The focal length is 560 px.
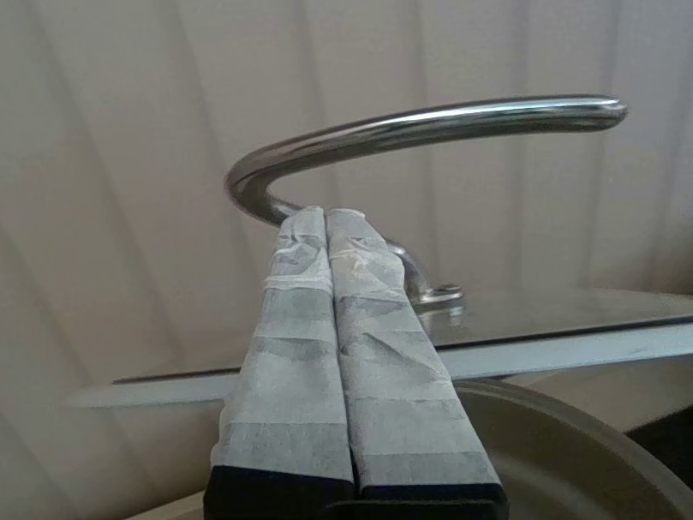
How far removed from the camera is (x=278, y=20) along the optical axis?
35.3 centimetres

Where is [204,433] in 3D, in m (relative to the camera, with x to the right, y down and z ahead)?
(-0.134, 0.163, 0.515)

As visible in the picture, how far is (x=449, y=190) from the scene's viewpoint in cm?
46.6

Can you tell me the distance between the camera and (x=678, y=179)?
53.0 centimetres

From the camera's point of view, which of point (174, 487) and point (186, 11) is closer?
point (186, 11)

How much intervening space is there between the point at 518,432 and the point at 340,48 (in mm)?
289

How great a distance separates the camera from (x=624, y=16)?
1.431ft

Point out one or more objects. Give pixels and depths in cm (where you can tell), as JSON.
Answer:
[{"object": "pot", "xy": [586, 476], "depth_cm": 38.3}, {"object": "handle", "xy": [415, 125]}]

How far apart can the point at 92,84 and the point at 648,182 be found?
1.520ft

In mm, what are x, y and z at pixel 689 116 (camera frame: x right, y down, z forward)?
(281, -119, 499)

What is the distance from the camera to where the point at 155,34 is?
330 millimetres

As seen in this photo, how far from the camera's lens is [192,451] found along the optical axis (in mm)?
519

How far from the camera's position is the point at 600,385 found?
541mm

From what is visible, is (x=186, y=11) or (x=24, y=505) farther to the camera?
(x=24, y=505)

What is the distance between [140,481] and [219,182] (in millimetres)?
311

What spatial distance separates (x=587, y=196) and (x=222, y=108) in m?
0.33

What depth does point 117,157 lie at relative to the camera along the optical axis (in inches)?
14.17

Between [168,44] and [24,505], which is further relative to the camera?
[24,505]
